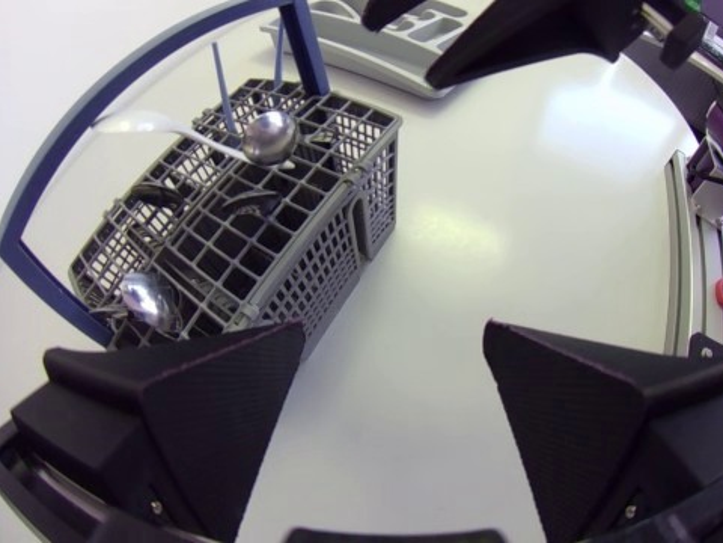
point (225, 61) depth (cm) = 50.8
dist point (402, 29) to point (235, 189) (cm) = 44.6
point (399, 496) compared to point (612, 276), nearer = point (399, 496)
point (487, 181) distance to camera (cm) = 32.4
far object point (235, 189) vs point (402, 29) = point (402, 29)
